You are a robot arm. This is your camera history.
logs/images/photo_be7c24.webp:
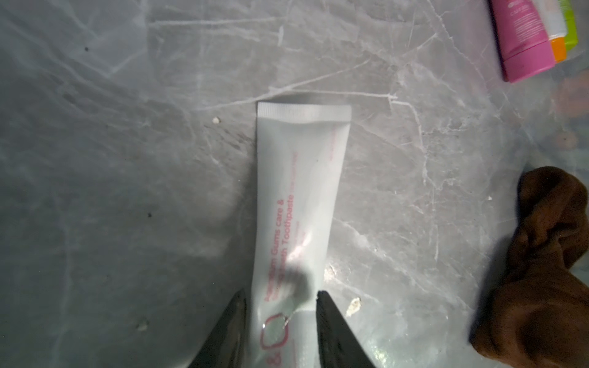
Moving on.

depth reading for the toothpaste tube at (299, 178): 10.5 centimeters
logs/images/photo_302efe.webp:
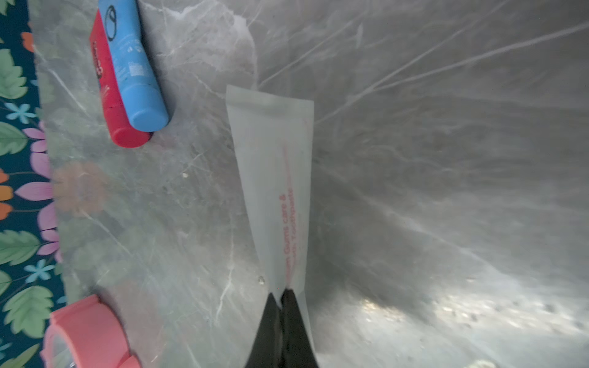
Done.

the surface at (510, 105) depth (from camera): 8.7 centimeters
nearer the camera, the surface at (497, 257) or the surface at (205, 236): the surface at (497, 257)
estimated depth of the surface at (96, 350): 21.6 centimeters
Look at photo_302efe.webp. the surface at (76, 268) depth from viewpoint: 28.6 centimeters
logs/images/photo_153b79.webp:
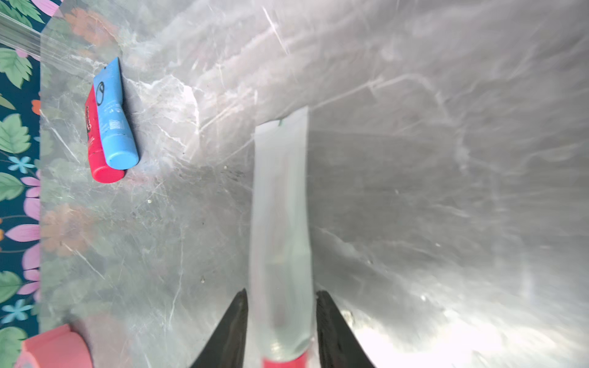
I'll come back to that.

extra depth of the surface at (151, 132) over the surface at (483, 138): 12.0 centimeters
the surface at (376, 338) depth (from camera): 12.0 centimeters
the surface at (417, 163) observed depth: 11.7 centimeters
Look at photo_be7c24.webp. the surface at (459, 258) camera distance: 17.8 centimeters
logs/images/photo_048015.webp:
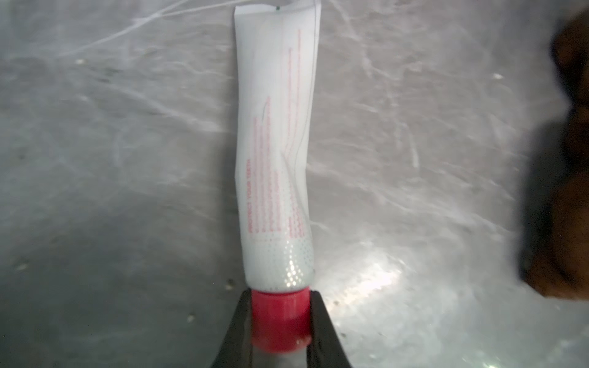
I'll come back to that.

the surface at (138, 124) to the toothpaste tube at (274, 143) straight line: 7.2 centimeters
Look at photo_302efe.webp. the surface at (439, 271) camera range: 10.1 centimeters
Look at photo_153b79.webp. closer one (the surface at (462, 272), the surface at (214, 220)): the surface at (462, 272)
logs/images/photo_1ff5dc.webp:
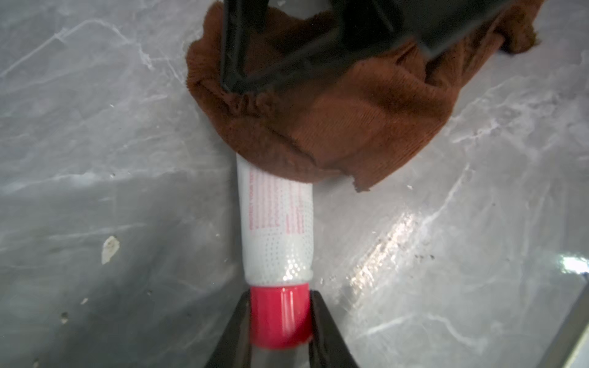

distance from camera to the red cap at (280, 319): 8.3 centimeters
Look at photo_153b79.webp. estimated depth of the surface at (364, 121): 13.2 centimeters
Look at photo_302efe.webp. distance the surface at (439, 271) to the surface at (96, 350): 32.4 centimeters
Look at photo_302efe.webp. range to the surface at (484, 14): 8.9 centimeters
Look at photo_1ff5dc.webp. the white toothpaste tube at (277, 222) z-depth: 9.3 centimeters
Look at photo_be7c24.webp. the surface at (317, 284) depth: 10.8 centimeters
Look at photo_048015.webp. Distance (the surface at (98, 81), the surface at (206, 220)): 8.9 centimeters
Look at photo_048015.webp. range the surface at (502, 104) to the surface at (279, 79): 15.5 centimeters
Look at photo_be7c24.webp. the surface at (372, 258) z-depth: 14.1 centimeters
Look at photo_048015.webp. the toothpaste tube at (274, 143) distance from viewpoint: 9.4 centimeters
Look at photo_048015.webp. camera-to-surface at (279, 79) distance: 10.4 centimeters
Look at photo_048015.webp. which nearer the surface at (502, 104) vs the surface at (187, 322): the surface at (187, 322)
